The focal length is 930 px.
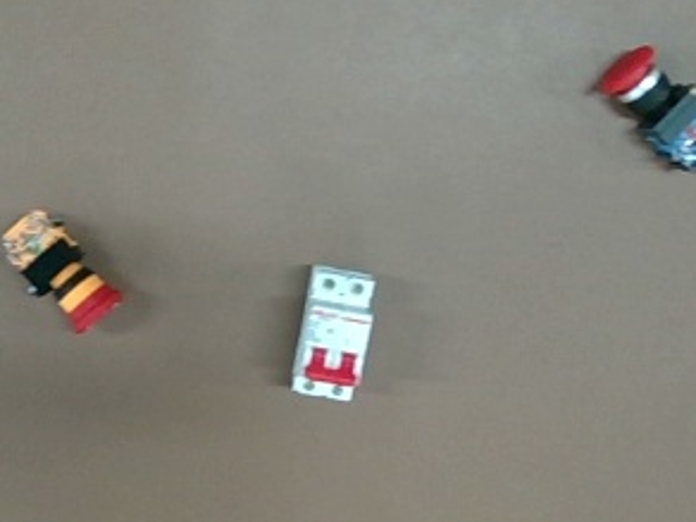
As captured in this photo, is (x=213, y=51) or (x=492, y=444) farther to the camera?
(x=492, y=444)

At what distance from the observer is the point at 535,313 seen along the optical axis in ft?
1.999

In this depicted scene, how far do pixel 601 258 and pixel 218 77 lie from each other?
10.70 inches

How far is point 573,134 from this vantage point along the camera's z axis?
594mm

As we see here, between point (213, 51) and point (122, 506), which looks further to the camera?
point (122, 506)

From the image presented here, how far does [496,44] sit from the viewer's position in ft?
1.910

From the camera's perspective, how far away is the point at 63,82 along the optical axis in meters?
0.568

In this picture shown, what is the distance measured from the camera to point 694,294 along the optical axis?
614mm

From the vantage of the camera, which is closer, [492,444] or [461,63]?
[461,63]

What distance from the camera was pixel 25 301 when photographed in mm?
586

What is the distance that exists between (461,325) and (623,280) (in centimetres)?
11.0

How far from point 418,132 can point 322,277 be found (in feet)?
0.370

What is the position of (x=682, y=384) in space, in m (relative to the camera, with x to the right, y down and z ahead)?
(0.224, 0.083, 0.623)

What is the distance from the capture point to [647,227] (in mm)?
605

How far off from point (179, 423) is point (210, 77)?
0.225 metres

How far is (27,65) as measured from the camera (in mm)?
565

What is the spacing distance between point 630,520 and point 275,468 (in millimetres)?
247

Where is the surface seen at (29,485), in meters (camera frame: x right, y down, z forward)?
(-0.214, 0.151, 0.605)

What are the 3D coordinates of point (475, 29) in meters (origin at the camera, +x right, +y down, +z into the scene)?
(0.079, -0.143, 0.580)

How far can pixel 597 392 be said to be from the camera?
620 mm

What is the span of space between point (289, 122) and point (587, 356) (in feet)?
0.815
